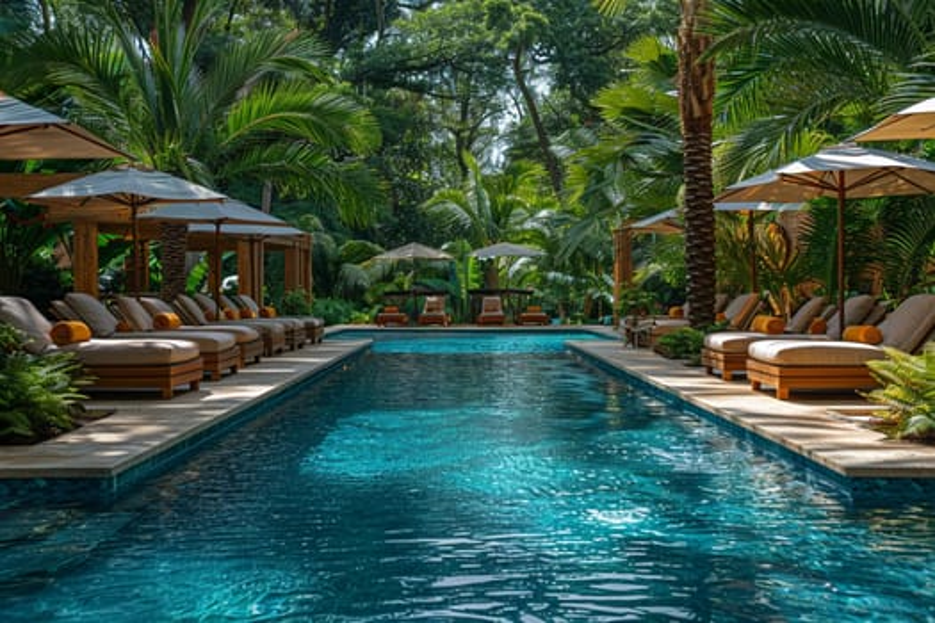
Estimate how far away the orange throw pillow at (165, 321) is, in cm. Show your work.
Opposite edges: (153, 321), (181, 321)
Physical size ~ 35.7 cm
Apparent size = 181 - 153 = 28 px
Focal length ~ 980 px
Distance = focal length * physical size / apparent size = 980 * 35.7 / 28 = 1249.5 cm
